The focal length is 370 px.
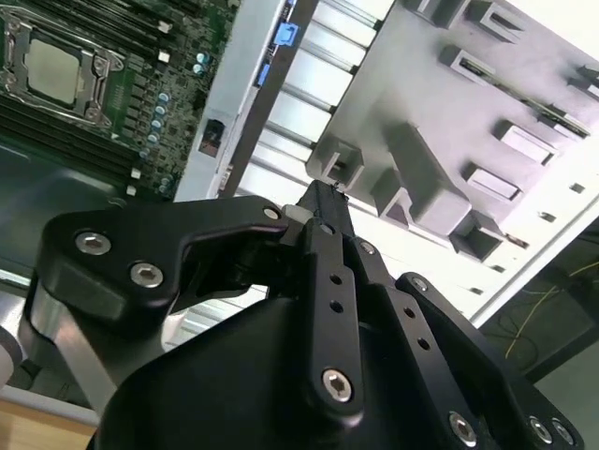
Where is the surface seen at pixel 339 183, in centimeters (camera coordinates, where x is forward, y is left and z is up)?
(33.9, -3.8, 3.6)

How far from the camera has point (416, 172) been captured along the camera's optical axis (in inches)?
11.05

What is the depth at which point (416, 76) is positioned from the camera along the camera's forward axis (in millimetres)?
323

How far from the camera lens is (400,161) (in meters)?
0.32

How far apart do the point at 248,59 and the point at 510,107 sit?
0.891 feet

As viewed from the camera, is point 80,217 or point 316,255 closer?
point 80,217

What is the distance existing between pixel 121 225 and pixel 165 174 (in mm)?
307

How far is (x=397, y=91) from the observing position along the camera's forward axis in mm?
330

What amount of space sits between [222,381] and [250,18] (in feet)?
0.50

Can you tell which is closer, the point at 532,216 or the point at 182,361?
the point at 182,361

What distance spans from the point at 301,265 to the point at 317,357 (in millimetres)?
37

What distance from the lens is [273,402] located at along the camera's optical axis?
0.208 ft

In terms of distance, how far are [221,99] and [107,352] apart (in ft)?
0.46

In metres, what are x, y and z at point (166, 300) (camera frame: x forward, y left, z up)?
(0.069, 0.025, -0.015)

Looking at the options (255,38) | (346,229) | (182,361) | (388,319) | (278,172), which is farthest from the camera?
(278,172)

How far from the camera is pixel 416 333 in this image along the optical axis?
0.285 ft

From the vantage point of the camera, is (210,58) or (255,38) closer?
(255,38)

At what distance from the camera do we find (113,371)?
64mm

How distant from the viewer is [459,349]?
101 mm

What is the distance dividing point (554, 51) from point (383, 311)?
1.087 ft

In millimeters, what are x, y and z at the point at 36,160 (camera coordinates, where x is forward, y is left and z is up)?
(357, 254, 60)

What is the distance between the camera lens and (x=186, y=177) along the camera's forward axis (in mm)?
202

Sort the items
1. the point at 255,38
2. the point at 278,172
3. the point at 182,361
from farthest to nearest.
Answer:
the point at 278,172, the point at 255,38, the point at 182,361
